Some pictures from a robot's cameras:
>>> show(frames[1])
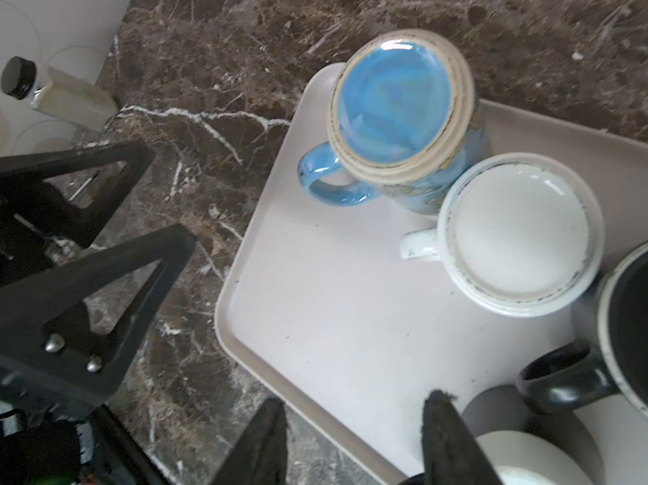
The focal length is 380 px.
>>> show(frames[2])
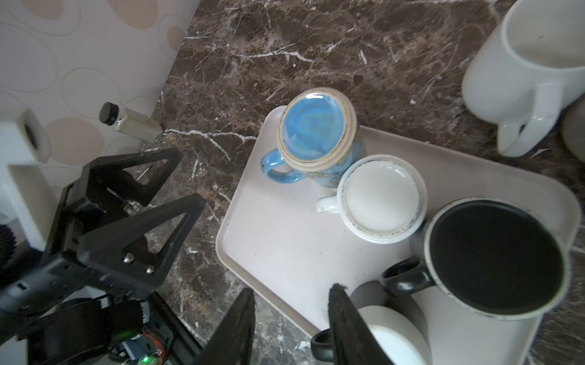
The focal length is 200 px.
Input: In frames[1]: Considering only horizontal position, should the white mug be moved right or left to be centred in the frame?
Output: left
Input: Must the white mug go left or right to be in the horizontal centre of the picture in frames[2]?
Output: left
